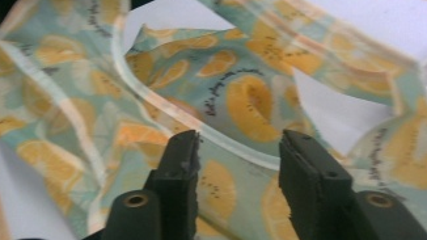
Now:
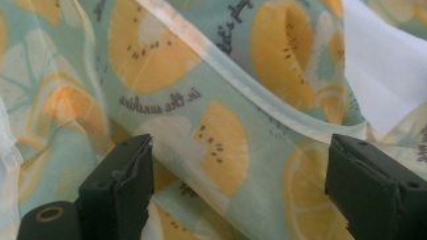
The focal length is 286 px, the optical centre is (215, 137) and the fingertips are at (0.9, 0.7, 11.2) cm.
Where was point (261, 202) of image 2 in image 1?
[248, 219]
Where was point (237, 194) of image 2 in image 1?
[231, 217]
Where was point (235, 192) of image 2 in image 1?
[229, 215]
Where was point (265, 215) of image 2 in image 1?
[252, 227]
